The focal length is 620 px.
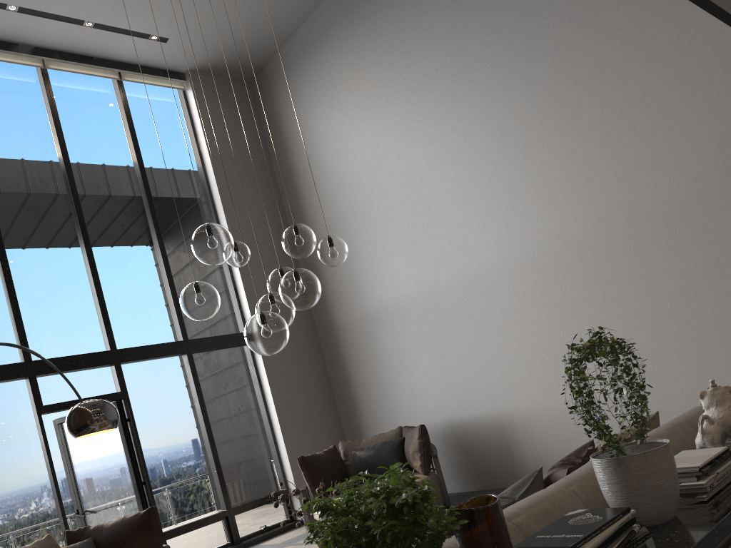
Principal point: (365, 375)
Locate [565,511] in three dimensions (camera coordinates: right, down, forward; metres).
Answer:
(0.61, 0.41, 1.89)

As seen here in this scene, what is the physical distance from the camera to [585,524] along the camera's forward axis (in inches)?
59.6

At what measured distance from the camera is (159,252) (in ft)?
24.4

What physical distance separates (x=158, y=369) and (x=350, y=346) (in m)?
2.36

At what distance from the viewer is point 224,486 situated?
7.30m

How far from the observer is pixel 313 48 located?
761 cm

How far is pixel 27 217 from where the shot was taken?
661cm

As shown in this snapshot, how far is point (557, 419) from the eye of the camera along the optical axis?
600 cm

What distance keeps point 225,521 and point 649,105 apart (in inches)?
233

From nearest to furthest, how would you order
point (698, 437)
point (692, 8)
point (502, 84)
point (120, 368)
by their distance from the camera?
point (698, 437), point (692, 8), point (502, 84), point (120, 368)

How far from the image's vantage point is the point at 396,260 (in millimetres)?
7183

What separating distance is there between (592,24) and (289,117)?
164 inches

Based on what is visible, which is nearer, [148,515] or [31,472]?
[148,515]

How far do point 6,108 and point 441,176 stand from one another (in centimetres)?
472

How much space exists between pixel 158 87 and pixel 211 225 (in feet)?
18.5

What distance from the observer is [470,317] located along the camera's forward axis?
6547mm

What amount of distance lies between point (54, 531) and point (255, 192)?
188 inches

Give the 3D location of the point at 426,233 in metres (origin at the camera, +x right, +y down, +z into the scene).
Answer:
(0.66, -1.55, 6.80)

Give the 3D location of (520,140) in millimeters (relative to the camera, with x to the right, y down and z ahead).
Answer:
(1436, -2182, 5806)

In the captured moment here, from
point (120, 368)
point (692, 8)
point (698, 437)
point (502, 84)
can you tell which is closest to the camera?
point (698, 437)

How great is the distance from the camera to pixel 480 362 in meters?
6.55

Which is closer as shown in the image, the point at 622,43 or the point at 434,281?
the point at 622,43

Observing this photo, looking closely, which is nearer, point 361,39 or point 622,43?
point 622,43
